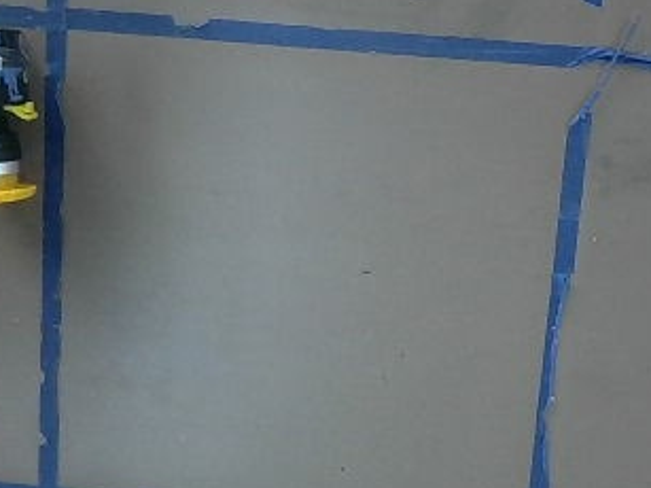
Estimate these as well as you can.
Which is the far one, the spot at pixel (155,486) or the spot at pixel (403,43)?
spot at pixel (155,486)
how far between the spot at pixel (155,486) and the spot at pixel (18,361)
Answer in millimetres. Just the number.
92
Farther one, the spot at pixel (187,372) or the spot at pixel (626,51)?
spot at pixel (187,372)
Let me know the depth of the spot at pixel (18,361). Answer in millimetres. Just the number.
503
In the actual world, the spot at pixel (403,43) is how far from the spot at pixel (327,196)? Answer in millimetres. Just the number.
80
